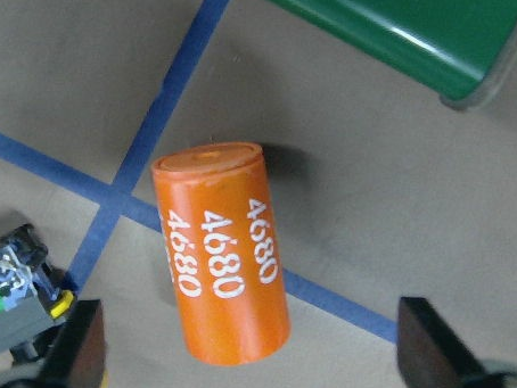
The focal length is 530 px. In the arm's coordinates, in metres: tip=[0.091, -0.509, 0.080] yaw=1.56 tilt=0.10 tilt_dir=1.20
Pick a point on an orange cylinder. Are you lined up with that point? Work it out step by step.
Orange cylinder: at (213, 192)
Going straight down, the gripper lands at: (236, 259)
Gap right in the image ≈ -0.008 m
Gap up in the image ≈ 0.027 m
Image right, in the arm's axes = (cos(yaw), sin(yaw)) = (cos(1.56), sin(1.56)) = (0.011, 1.000)
Image up, in the arm's axes = (-sin(yaw), cos(yaw)) = (-1.000, 0.011)
Move = gap right × image right + gap up × image up = -0.008 × (0.011, 1.000) + 0.027 × (-1.000, 0.011) = (-0.027, -0.008) m
Target = tip + move = (0.091, -0.509) + (-0.027, -0.008) = (0.064, -0.517) m
Distance to move = √((-0.027)² + (-0.008)²) = 0.028 m
Lined up (within 0.02 m)? 0.028 ≥ 0.02, so no
